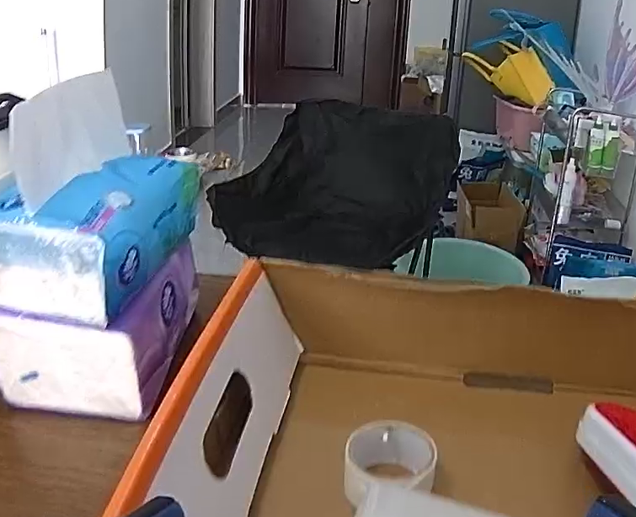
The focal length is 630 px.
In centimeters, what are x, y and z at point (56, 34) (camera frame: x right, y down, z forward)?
(-110.6, -96.0, 237.4)

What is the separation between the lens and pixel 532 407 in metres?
0.36

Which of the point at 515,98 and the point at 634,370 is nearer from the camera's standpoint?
the point at 634,370

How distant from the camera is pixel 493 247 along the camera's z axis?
1937 mm

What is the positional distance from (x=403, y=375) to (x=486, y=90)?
8.335ft

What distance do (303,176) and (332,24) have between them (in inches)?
120.40

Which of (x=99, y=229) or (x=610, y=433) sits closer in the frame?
(x=610, y=433)

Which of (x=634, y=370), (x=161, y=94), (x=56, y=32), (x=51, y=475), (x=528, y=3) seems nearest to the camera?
(x=51, y=475)

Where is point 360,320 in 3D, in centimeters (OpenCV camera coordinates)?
(2.5, 3.7, 37.7)

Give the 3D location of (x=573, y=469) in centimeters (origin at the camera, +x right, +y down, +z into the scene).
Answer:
(13.8, 11.3, 30.8)

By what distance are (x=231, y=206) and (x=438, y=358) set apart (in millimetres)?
1160

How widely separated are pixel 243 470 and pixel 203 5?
3870mm

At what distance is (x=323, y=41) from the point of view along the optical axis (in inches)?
172.78

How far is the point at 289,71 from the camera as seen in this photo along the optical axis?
14.794 feet

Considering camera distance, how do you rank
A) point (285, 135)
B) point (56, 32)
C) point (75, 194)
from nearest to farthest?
point (75, 194)
point (285, 135)
point (56, 32)

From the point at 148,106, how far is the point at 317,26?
1.81m

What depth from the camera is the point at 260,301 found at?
359mm

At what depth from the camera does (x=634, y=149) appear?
1.72m

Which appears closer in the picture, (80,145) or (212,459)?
(212,459)

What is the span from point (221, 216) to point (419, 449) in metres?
1.19

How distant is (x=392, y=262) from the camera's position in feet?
4.37

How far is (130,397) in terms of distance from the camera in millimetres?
337

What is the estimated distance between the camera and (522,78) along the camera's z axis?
233.4cm
